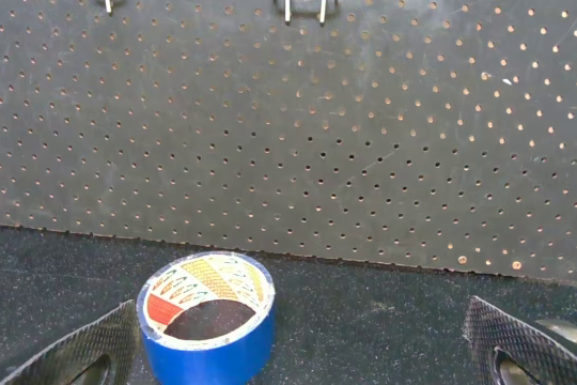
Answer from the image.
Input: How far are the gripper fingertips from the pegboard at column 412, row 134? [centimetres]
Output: It measures 24.3 cm.
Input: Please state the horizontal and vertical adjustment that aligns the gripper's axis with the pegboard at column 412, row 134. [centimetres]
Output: The gripper should go 9.2 cm to the right and 2.4 cm down.
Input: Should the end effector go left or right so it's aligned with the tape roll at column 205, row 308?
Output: The tape roll at column 205, row 308? left.
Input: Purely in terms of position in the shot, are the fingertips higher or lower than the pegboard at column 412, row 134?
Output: The fingertips are lower in the shot.
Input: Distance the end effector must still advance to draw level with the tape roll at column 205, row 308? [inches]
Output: 5.3 in from the fingertips.
